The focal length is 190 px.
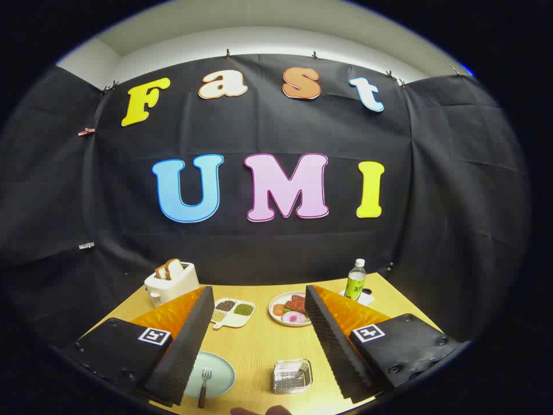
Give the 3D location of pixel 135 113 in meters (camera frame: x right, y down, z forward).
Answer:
(-0.713, -0.581, 0.649)

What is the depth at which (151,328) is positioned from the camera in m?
0.057

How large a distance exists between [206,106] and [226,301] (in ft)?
3.107

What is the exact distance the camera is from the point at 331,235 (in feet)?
2.639

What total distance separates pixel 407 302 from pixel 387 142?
2.749ft

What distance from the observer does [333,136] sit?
2.502ft

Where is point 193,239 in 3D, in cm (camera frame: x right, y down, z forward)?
(-36.5, 16.0, 76.2)

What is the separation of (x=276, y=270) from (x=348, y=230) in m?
0.386

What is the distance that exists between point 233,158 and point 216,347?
0.774m

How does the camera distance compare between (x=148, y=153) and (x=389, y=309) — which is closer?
(x=389, y=309)

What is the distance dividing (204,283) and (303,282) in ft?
1.566

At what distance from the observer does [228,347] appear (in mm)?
373

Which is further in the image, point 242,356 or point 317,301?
point 242,356

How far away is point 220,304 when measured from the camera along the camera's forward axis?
59.0 centimetres

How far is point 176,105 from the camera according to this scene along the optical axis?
67.8cm

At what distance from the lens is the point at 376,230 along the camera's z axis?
828 mm

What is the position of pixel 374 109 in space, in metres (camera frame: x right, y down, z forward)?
(0.528, -0.593, 0.771)

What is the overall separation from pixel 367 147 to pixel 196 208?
840mm

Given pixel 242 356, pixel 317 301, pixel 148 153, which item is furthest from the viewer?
pixel 148 153

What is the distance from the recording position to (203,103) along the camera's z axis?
69.2 centimetres

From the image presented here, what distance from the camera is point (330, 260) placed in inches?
32.22

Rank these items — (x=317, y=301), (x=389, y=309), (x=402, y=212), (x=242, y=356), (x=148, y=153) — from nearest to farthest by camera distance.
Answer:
(x=317, y=301), (x=242, y=356), (x=389, y=309), (x=148, y=153), (x=402, y=212)

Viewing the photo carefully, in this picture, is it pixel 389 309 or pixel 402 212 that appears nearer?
pixel 389 309
